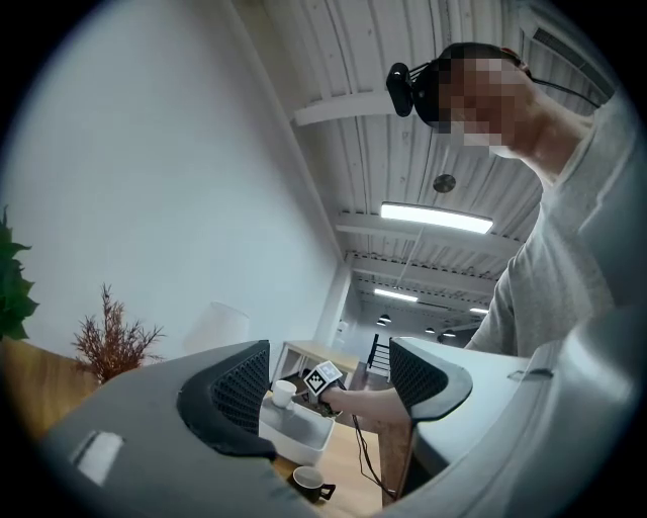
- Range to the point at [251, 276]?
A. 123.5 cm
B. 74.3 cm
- A
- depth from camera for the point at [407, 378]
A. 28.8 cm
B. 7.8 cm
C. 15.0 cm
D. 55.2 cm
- B
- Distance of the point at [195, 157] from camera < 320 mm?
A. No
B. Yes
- A
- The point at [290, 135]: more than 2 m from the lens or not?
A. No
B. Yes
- A
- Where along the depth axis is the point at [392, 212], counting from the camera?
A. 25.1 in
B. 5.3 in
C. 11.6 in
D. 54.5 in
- D
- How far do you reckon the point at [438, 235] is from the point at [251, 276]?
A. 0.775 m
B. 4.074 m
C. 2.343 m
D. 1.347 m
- C
